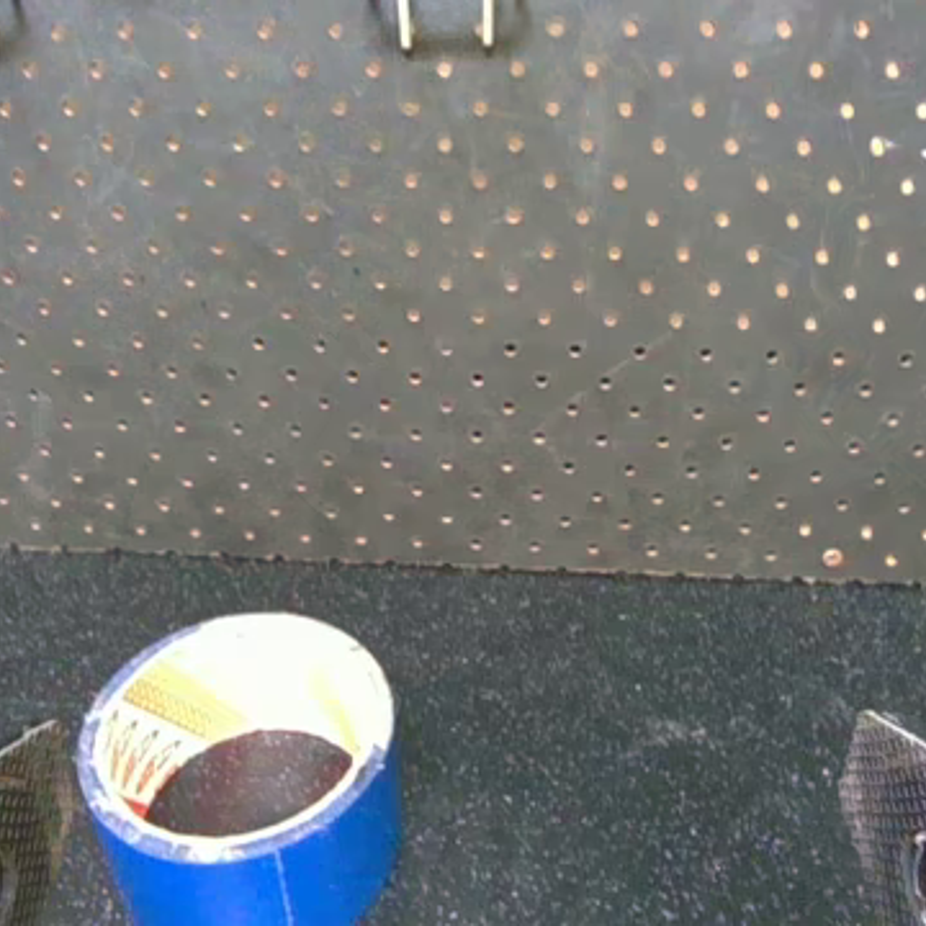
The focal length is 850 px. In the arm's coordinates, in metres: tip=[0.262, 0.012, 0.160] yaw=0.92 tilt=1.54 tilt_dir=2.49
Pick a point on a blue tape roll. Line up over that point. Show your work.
Blue tape roll: pixel (299, 873)
Where the gripper would land: below the image
Error right in the image ≈ -0.043 m
Error up in the image ≈ 0.063 m
Image right, in the arm's axes = (cos(yaw), sin(yaw)) = (cos(0.92), sin(0.92)) = (0.606, 0.796)
Image up, in the arm's axes = (-sin(yaw), cos(yaw)) = (-0.796, 0.606)
Move = error right × image right + error up × image up = -0.043 × (0.606, 0.796) + 0.063 × (-0.796, 0.606) = (-0.076, 0.004) m
Target = tip + move = (0.262, 0.012) + (-0.076, 0.004) = (0.186, 0.016) m
Distance to move = √((-0.076)² + 0.004²) = 0.076 m
Lined up to begin with (within 0.02 m)? 0.076 ≥ 0.02, so no
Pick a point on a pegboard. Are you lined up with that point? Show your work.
Pegboard: pixel (767, 286)
Where the gripper would land: below the image
Error right in the image ≈ 0.110 m
Error up in the image ≈ 0.236 m
Image right, in the arm's axes = (cos(yaw), sin(yaw)) = (cos(0.92), sin(0.92)) = (0.606, 0.796)
Image up, in the arm's axes = (-sin(yaw), cos(yaw)) = (-0.796, 0.606)
Move = error right × image right + error up × image up = 0.110 × (0.606, 0.796) + 0.236 × (-0.796, 0.606) = (-0.121, 0.231) m
Target = tip + move = (0.262, 0.012) + (-0.121, 0.231) = (0.141, 0.243) m
Distance to move = √((-0.121)² + 0.231²) = 0.261 m
Lined up (within 0.02 m)? 0.261 ≥ 0.02, so no
